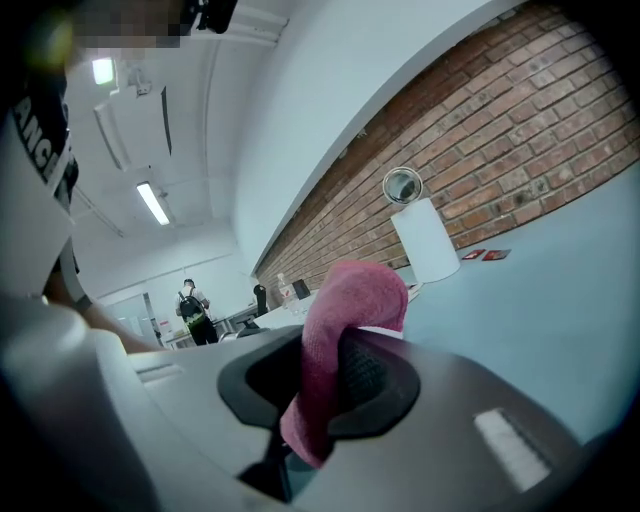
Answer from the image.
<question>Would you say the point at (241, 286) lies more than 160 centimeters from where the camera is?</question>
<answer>Yes.</answer>
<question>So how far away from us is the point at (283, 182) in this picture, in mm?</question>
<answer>1058 millimeters.</answer>
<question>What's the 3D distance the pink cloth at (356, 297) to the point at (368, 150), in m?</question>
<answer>0.777 meters.</answer>
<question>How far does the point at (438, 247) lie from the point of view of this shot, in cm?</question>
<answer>34.1 centimeters.</answer>
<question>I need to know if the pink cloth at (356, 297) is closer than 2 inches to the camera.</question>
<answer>No.</answer>
